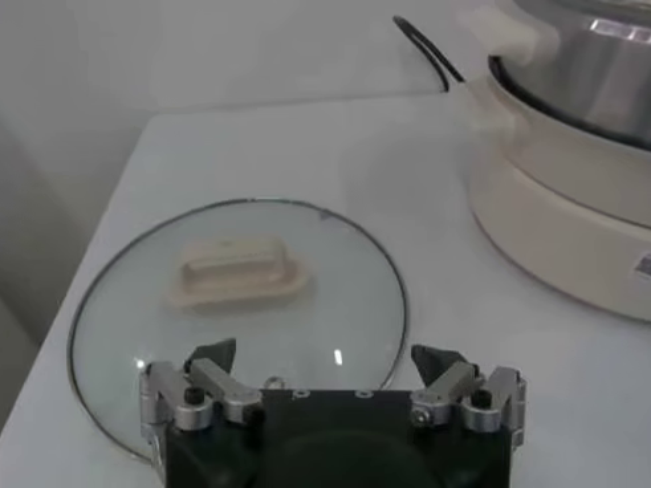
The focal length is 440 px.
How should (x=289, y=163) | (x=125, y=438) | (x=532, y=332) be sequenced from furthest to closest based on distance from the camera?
(x=289, y=163) → (x=532, y=332) → (x=125, y=438)

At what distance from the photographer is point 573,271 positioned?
1.184 feet

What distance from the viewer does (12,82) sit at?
0.583 meters

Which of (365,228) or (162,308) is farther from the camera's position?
(365,228)

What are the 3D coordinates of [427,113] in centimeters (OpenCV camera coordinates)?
(14.3, -18.4, 62.4)

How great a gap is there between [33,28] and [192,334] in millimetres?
488

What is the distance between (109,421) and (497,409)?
26.5 centimetres

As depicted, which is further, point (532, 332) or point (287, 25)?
point (287, 25)

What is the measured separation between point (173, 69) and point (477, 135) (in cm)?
44.7

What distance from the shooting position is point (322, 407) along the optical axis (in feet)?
0.519

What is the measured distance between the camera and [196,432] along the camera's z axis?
14.4 centimetres

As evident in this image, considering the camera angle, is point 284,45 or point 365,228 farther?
point 284,45

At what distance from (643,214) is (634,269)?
4.7cm

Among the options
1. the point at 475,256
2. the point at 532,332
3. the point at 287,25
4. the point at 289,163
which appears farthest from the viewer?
the point at 287,25

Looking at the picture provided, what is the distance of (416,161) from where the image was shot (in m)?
0.539

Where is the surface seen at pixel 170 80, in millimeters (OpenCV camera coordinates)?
(-222, -233, 609)

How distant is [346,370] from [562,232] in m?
0.201

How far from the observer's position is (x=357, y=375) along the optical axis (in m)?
0.326

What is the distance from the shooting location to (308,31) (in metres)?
0.590

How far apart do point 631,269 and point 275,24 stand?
495 mm

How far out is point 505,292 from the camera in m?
0.389

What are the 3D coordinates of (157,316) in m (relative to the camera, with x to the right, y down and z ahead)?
(-0.143, 0.061, 0.361)

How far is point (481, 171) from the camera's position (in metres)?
0.429
